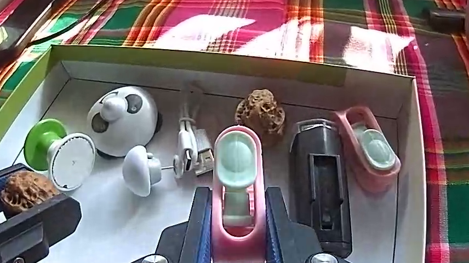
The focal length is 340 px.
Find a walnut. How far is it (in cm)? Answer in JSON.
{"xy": [258, 113], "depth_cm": 16.2}
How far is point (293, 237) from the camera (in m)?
0.089
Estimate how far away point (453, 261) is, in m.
0.126
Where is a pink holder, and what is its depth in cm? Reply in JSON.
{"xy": [234, 246], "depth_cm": 10.1}
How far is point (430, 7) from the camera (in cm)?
24.3
